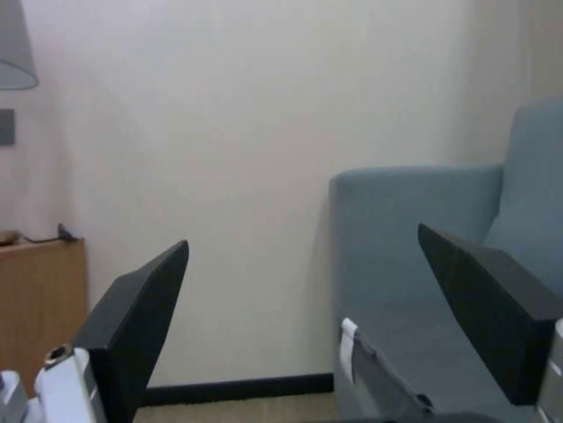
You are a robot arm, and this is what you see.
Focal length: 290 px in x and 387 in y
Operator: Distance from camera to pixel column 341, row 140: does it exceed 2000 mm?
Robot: No
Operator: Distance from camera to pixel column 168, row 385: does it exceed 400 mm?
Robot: Yes
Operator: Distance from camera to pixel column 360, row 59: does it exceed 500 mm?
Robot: Yes
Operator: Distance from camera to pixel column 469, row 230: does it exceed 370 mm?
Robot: Yes
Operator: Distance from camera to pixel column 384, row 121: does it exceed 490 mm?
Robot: Yes
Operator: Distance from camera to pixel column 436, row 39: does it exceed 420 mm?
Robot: Yes
